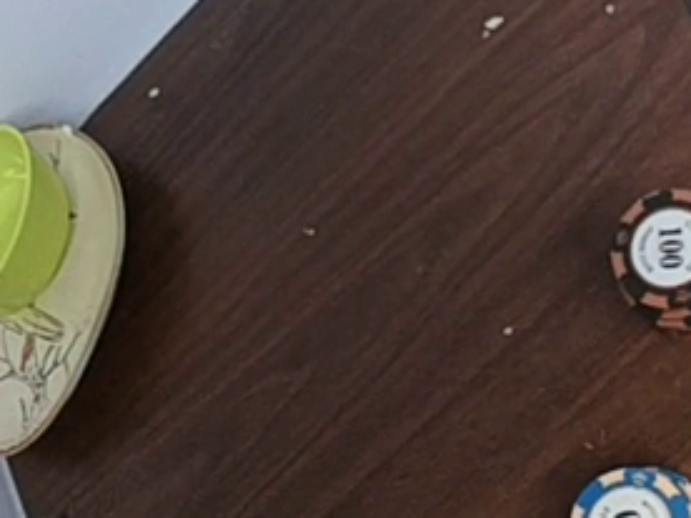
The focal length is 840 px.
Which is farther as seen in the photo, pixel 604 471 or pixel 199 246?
pixel 199 246

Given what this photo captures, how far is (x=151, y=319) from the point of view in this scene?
0.429 m

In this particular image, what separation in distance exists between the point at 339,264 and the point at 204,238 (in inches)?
3.38

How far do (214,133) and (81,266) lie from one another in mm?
104

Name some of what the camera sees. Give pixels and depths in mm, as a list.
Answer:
- saucer [18, 381]: 457 mm

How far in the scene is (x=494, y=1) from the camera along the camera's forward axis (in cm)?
37.1

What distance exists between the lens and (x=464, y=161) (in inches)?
14.00

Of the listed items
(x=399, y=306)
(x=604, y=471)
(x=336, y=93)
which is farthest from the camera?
(x=336, y=93)

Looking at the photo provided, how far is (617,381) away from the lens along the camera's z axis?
29.4 centimetres

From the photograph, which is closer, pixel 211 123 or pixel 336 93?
pixel 336 93

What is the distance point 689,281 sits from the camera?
250mm

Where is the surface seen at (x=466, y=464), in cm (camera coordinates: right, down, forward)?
(4.5, 7.9, 31.6)

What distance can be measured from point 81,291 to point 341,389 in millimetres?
171

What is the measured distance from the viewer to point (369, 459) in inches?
13.35

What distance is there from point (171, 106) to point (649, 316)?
305 mm

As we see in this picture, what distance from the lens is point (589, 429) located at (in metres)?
0.294

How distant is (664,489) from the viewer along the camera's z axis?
0.814 ft

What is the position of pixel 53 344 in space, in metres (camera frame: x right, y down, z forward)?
(-0.162, 0.049, 0.450)
